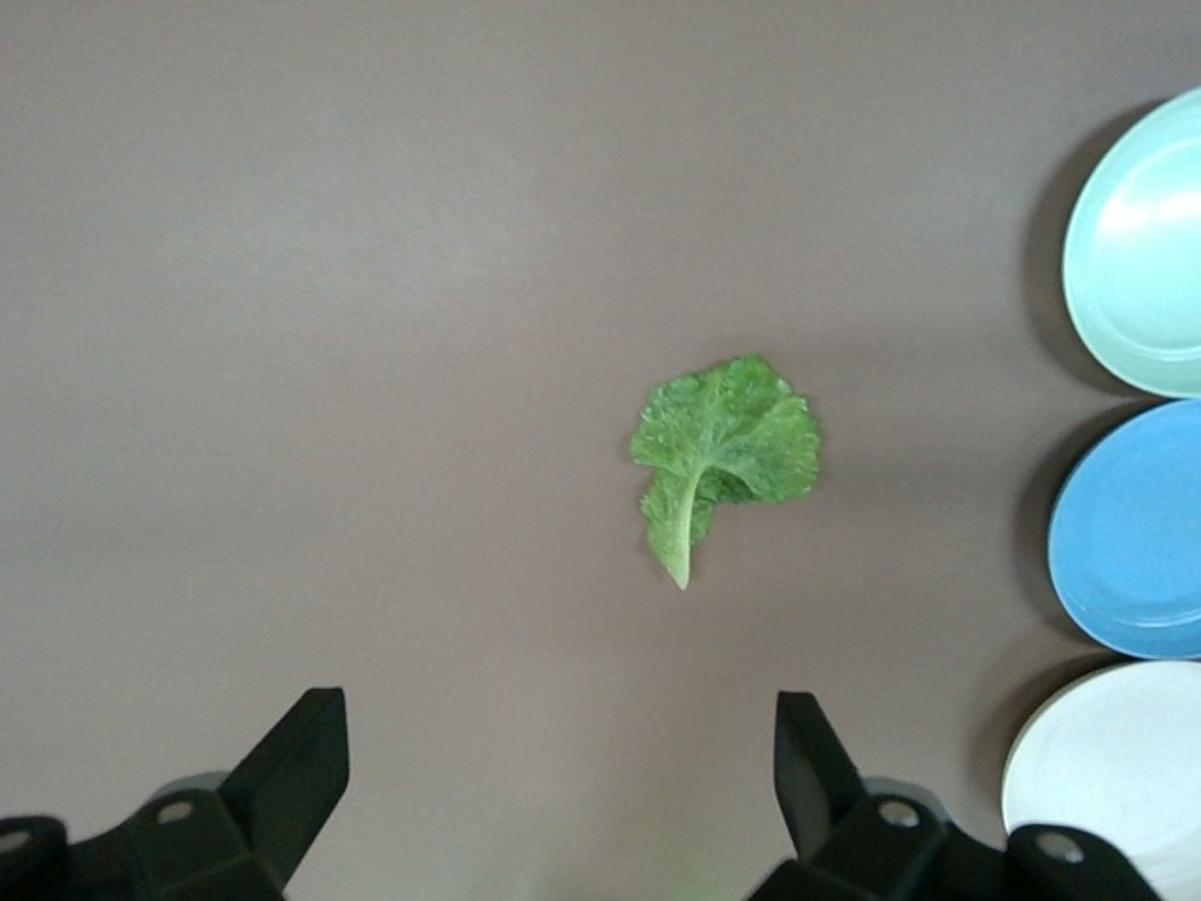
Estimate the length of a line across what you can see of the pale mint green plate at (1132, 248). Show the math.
Physical span ≈ 16.3 cm
Edges: (1131, 130), (1131, 383)
Span in the image = 383 − 130 = 253 px
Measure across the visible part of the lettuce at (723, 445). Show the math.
Physical span ≈ 14.0 cm
Edges: (641, 510), (793, 392)
Span in the image = √((793 − 641)² + (510 − 392)²) = 192 px
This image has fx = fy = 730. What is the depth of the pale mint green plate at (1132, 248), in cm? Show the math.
Depth = focal length × physical span ÷ span in the image = 730 × 16.3 ÷ 253 = 47.0 cm
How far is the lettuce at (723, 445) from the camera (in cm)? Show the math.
Depth = focal length × physical span ÷ span in the image = 730 × 14.0 ÷ 192 = 53.2 cm
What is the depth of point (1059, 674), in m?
0.574
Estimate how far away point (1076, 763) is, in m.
0.584
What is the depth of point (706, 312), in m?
0.517
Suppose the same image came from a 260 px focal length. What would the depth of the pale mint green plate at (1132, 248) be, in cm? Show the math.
Depth = focal length × physical span ÷ span in the image = 260 × 16.3 ÷ 253 = 16.8 cm
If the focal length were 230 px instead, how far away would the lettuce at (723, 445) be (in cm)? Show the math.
Depth = focal length × physical span ÷ span in the image = 230 × 14.0 ÷ 192 = 16.8 cm
